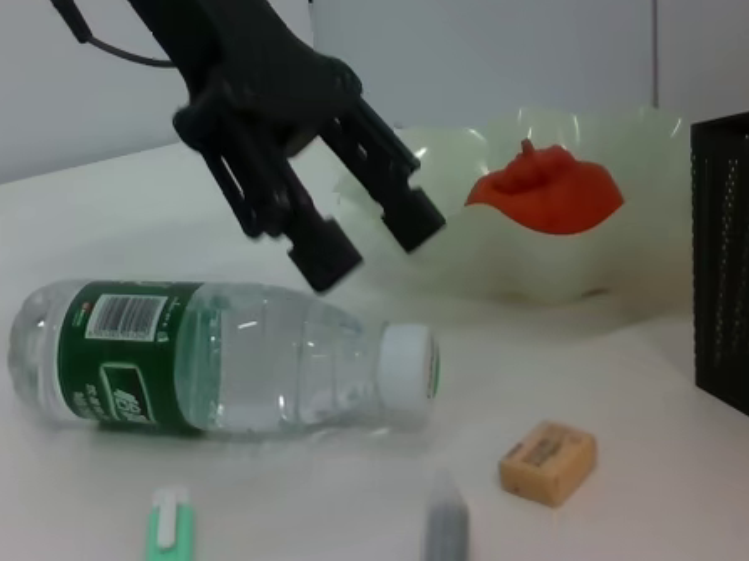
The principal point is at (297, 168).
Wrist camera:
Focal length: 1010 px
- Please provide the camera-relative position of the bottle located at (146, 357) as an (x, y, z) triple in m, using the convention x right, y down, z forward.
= (-0.059, 0.074, 0.399)
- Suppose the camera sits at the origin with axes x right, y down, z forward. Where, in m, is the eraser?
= (0.085, 0.102, 0.349)
